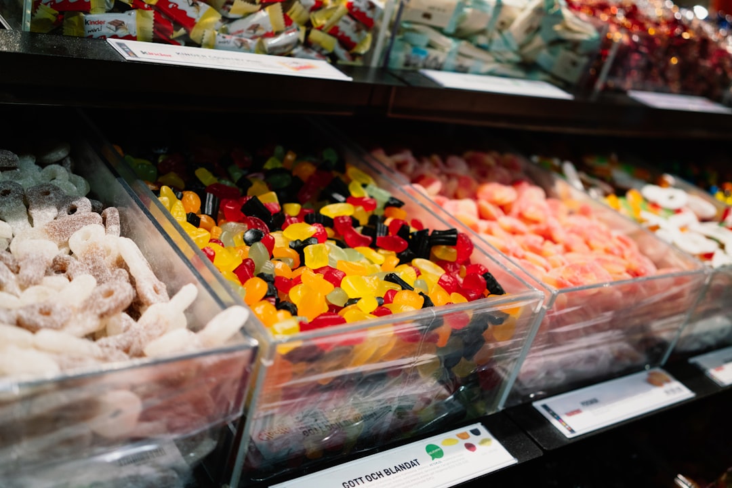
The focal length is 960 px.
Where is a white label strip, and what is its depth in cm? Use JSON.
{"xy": [226, 61], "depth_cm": 77.2}
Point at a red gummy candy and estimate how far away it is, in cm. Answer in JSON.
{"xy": [322, 321], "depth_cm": 69.2}
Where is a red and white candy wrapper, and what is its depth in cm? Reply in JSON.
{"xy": [111, 25], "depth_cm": 74.8}
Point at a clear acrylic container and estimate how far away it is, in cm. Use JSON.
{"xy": [601, 308], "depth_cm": 82.4}
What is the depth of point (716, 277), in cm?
91.4
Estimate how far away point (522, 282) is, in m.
0.783
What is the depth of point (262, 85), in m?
0.786
